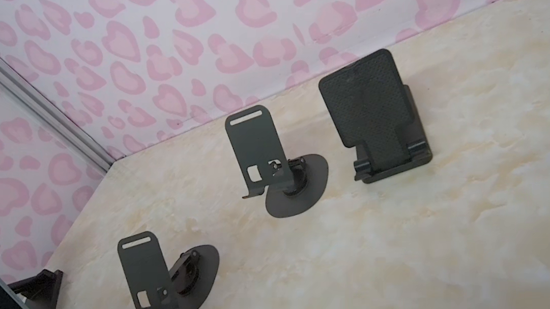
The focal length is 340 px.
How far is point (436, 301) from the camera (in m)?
0.236
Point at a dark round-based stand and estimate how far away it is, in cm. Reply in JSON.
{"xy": [286, 203], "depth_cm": 38.4}
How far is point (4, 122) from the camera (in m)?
0.710
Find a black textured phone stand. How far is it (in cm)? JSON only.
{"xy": [367, 97], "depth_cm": 30.4}
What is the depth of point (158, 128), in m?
0.746
